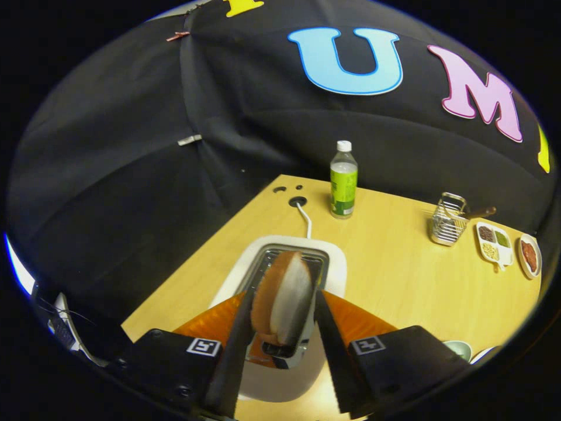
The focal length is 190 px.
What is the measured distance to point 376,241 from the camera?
0.38m

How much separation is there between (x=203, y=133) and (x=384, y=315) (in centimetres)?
89.0

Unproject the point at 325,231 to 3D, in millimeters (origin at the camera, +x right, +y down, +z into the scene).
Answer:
(103, 56, 432)

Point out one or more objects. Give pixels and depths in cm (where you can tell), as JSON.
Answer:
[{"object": "small plate", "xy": [530, 255]}, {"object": "wire basket", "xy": [447, 219]}, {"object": "wooden worktop", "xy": [392, 275], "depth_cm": 29.9}, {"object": "divided tray", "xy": [494, 244]}, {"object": "white toaster", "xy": [334, 269], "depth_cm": 17.2}, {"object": "bottle", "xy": [343, 180], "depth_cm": 40.5}]

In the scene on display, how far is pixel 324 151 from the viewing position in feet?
1.92

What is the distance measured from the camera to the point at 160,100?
0.50 meters

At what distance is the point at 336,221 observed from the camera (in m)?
0.46

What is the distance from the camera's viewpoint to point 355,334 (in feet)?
0.23

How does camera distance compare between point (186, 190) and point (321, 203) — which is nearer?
point (321, 203)

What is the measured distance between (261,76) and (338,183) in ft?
1.59

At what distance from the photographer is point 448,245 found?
30.9 centimetres

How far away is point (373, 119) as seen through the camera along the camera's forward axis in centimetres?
43.0

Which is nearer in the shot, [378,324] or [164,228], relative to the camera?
[378,324]

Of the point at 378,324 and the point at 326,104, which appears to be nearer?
the point at 378,324

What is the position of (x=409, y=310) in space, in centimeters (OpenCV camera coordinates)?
(22.0, 19.3, 22.7)

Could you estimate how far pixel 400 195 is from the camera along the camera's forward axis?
535 millimetres

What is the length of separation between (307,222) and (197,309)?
13.39 inches

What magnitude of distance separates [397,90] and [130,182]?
884mm
